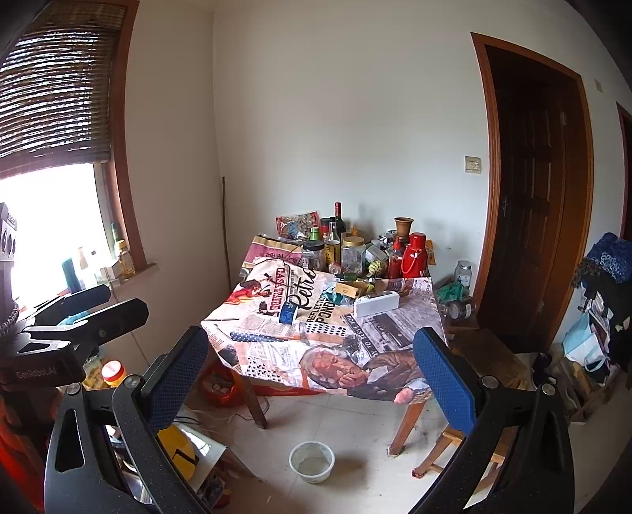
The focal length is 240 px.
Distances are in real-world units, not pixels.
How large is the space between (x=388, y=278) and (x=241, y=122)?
3.857 feet

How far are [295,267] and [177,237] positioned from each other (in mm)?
650

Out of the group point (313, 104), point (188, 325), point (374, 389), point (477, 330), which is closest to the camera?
point (374, 389)

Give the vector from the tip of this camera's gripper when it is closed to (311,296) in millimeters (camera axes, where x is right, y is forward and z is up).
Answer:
(7, 772, -93)

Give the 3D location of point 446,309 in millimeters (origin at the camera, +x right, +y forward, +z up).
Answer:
(683, 1057, -240)

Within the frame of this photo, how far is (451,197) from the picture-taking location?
1.051 metres

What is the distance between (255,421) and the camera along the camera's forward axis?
1024mm

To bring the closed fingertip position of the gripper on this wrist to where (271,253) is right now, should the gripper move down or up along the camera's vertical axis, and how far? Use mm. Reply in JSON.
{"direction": "up", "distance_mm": 74}

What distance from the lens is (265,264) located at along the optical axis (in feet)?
3.396

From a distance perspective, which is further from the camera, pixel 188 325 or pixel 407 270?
pixel 188 325

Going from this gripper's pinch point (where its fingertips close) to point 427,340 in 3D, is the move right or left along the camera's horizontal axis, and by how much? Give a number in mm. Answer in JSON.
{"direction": "right", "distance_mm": 53}

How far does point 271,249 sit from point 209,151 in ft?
2.466

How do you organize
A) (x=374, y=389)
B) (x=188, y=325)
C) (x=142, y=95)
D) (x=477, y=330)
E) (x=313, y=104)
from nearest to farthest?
1. (x=374, y=389)
2. (x=142, y=95)
3. (x=477, y=330)
4. (x=313, y=104)
5. (x=188, y=325)

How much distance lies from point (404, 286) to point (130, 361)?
1221 mm

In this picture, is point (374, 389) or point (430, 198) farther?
point (430, 198)

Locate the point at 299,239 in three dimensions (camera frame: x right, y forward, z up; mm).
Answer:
(-50, 1328, 120)

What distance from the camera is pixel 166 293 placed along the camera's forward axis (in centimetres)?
106.4

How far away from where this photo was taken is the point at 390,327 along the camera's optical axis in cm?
68.9

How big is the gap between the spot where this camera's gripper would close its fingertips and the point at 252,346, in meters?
0.656

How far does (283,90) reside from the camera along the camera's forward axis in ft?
3.566

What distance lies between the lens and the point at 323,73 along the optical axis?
99.3 cm

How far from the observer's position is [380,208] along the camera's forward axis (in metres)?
1.201

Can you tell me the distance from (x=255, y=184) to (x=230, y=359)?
3.223 ft

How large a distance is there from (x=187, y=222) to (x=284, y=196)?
561 mm

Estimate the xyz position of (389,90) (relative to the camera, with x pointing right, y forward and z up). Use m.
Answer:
(0.399, 0.937, 0.843)

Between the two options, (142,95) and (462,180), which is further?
(462,180)

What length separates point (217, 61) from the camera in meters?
1.082
